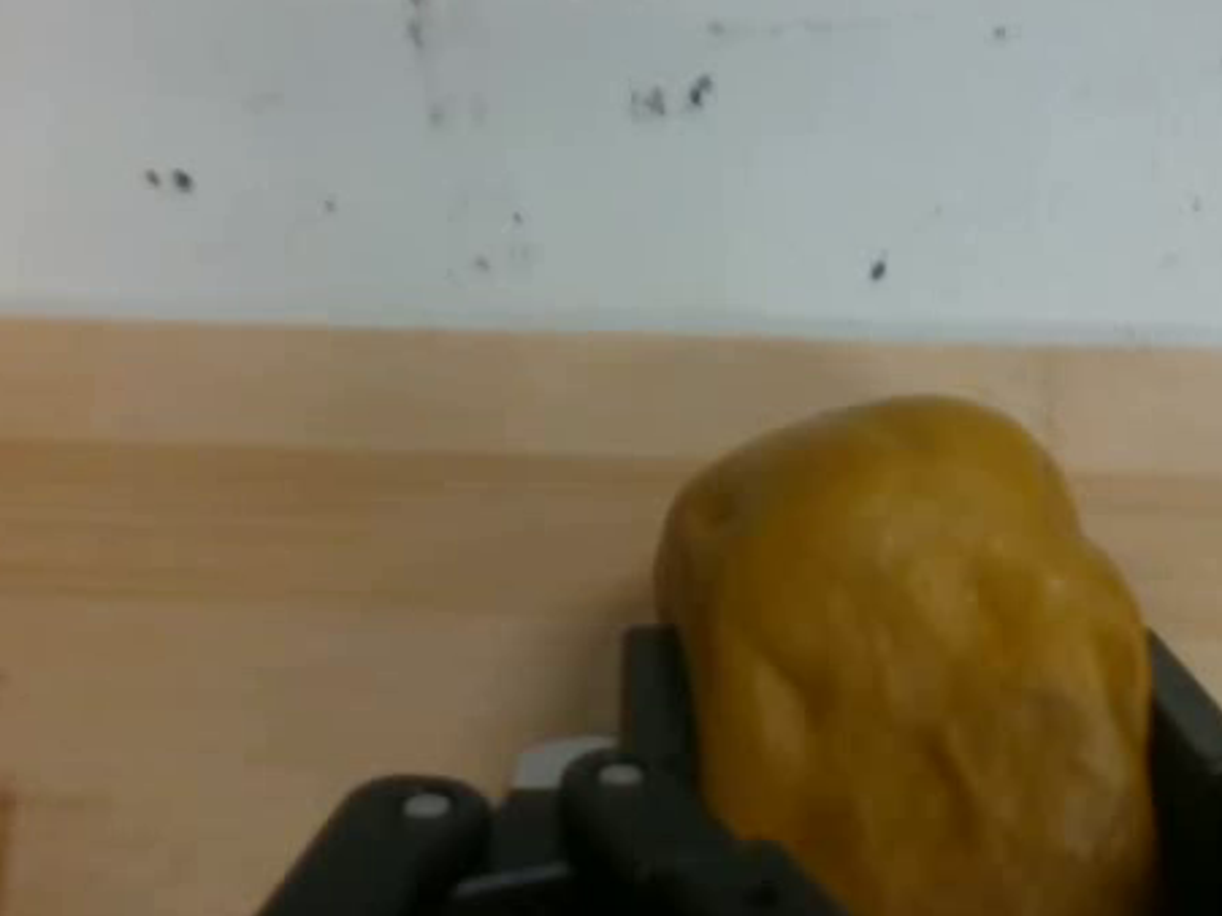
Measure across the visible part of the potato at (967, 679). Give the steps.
Physical size: about 4.3 cm
Edges: (692, 693), (1147, 670)
Size in pixels = sqrt((1147 - 692)^2 + (693 - 670)^2) = 456 px
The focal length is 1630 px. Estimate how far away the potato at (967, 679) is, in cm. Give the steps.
Distance = focal length * physical size / size in pixels = 1630 * 4.3 / 456 = 15.4 cm
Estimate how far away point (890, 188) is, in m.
0.274
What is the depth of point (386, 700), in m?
0.230
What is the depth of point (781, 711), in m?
0.152
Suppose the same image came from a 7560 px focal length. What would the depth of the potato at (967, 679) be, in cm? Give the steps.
Distance = focal length * physical size / size in pixels = 7560 * 4.3 / 456 = 71.3 cm
